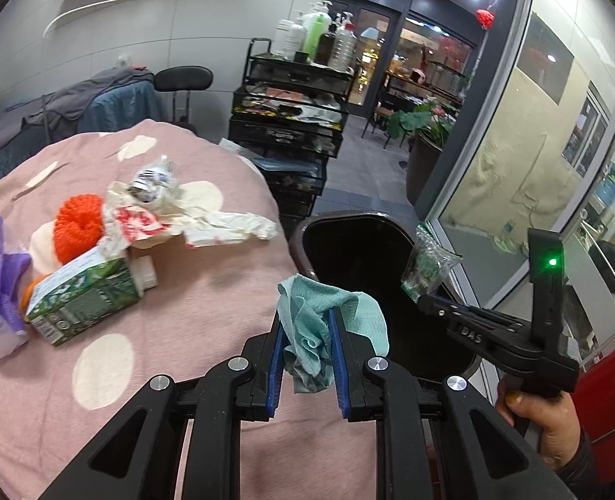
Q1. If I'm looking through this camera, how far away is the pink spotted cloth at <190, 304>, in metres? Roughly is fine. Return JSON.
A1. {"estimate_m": 0.17}

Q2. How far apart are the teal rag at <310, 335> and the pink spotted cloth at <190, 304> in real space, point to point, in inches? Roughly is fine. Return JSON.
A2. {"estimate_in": 4}

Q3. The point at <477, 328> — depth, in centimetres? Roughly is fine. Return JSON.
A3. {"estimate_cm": 14}

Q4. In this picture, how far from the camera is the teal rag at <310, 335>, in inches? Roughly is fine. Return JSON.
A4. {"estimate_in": 4}

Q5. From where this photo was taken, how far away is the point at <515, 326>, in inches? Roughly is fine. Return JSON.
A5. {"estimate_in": 6}

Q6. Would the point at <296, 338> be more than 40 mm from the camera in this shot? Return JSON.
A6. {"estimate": true}

